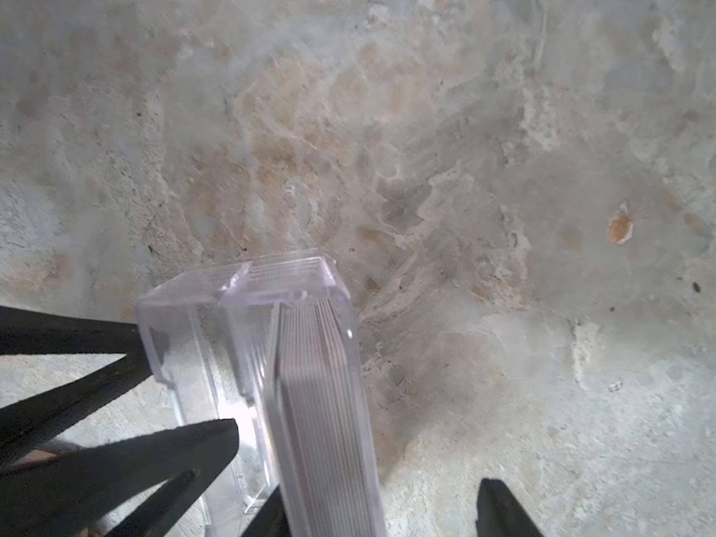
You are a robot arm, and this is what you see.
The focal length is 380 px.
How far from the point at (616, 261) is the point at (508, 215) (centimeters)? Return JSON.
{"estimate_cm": 4.1}
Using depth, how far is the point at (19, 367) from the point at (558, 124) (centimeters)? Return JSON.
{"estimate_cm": 25.2}
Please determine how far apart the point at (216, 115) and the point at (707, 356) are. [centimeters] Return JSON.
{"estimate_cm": 19.9}
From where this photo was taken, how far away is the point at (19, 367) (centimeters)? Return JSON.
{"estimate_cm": 19.2}
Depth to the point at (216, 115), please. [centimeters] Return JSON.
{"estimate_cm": 15.0}
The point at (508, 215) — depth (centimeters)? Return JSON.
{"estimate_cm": 13.2}
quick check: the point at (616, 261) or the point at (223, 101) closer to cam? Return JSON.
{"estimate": "point at (616, 261)"}
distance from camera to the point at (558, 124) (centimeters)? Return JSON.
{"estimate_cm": 12.4}
